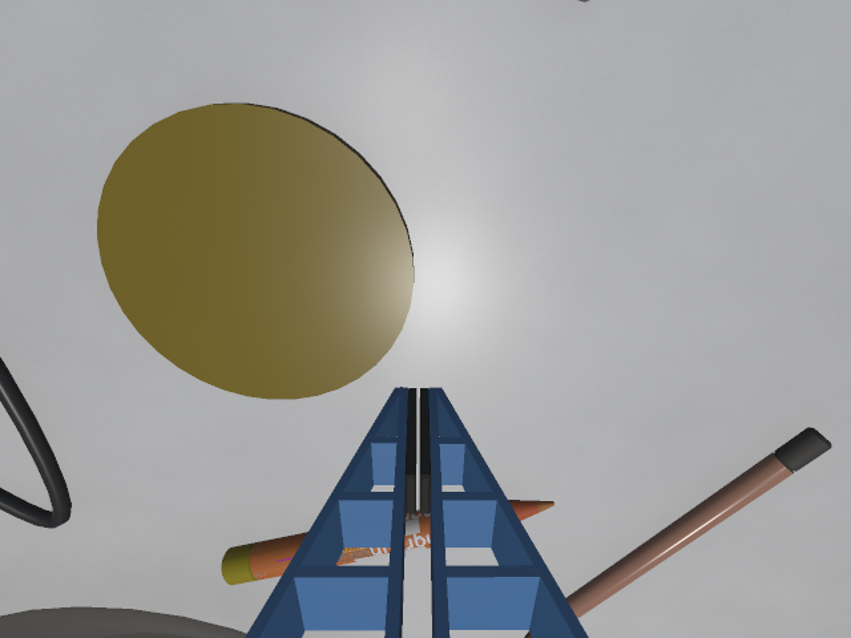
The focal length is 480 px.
Prompt: The coaster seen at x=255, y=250, left or right of the fingertips, and how much? Roughly is fine. Don't use digits.
Response: four centimetres to the left

Prompt: The pen seen at x=701, y=519, left or right of the fingertips, and how much? Roughly is fine. Don't use digits.
Response: ten centimetres to the right

Prompt: Pixel x=17, y=237, left or right of the fingertips, and how much? Roughly is fine. Don't use digits.
Response: eleven centimetres to the left

Prompt: Pixel x=29, y=49, left or right of the fingertips, and how much? Roughly is fine. Don't use digits.
Response: nine centimetres to the left

Prompt: Pixel x=819, y=294, left or right of the fingertips, and how much? Roughly is fine. Don't use digits.
Response: twelve centimetres to the right

Prompt: Distance from the jaw tips to the coaster along the approach axis? Roughly is fine. Don't use digits.
Response: two centimetres

